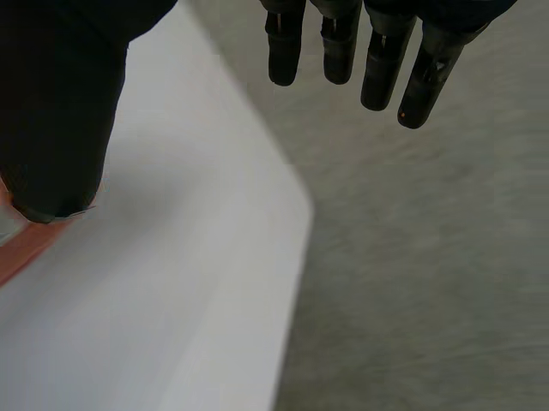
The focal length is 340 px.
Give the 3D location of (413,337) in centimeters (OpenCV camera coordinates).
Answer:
(34.6, 33.1, 82.0)

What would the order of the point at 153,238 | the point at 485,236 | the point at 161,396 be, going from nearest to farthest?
the point at 161,396
the point at 153,238
the point at 485,236

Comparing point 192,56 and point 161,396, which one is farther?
point 192,56

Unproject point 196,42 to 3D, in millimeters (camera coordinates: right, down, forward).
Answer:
(-116, -250, 522)

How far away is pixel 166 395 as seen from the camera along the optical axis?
250 mm

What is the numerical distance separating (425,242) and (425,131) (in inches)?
9.22

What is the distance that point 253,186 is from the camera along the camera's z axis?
19.46 inches

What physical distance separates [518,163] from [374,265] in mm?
328

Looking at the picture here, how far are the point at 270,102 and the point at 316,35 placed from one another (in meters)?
0.13

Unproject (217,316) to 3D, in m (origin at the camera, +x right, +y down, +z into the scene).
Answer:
(-0.052, 0.110, 0.325)

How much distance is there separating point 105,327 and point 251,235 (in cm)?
22.7

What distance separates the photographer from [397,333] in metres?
0.82

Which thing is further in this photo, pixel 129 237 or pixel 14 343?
pixel 129 237

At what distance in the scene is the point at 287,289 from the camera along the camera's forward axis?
0.46m

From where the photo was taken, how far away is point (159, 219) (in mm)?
312

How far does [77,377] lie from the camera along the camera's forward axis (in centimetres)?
20.5

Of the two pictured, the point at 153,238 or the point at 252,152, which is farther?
the point at 252,152

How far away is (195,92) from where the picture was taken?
18.01 inches

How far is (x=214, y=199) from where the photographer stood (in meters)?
0.40

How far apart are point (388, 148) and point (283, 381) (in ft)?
2.69

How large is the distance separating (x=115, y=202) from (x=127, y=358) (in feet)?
0.40

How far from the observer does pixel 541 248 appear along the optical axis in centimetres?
62.5

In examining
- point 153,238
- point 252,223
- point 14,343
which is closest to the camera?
point 14,343
